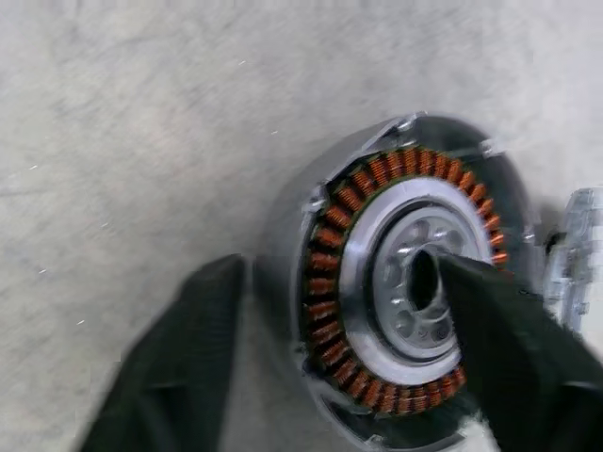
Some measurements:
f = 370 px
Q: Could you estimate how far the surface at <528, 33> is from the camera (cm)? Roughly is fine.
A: 17 centimetres.
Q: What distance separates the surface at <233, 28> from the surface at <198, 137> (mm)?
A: 33 millimetres.
